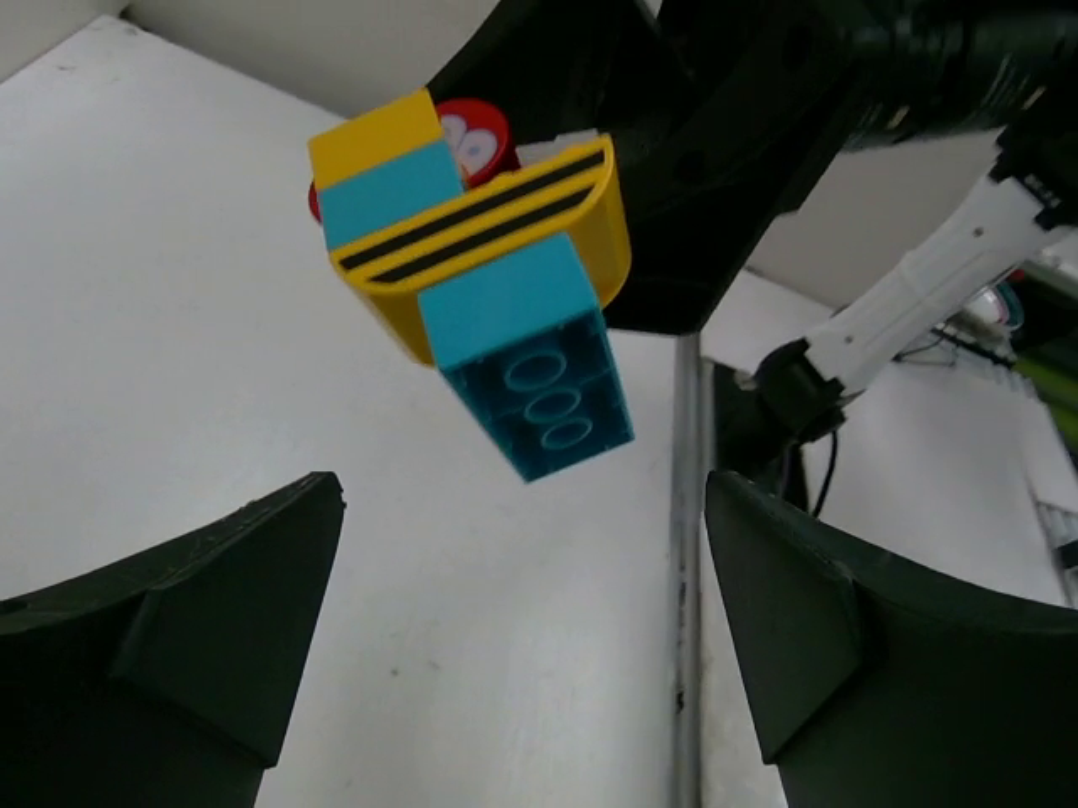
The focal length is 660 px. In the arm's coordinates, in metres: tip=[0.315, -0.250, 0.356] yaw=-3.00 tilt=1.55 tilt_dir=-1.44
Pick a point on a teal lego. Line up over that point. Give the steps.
Teal lego: pixel (514, 327)
Going straight down, the gripper lands at: (338, 757)
Offset right in the picture ~ -0.015 m, after correcting for the viewing angle (in raw pixels, the point is right of the landing spot)
Offset up in the picture ~ 0.006 m
Picture right, in the arm's axes = (cos(yaw), sin(yaw)) = (cos(-3.00), sin(-3.00)) = (-0.990, -0.141)
Picture up, in the arm's axes = (-sin(yaw), cos(yaw)) = (0.141, -0.990)
Move = offset right * picture right + offset up * picture up = -0.015 * (-0.990, -0.141) + 0.006 * (0.141, -0.990) = (0.016, -0.004) m
Goal = tip + move = (0.315, -0.250) + (0.016, -0.004) = (0.331, -0.254) m
Length of the move = sqrt(0.016**2 + (-0.004)**2) = 0.016 m
Already lined up (within 0.02 m)? 0.016 < 0.02, so yes
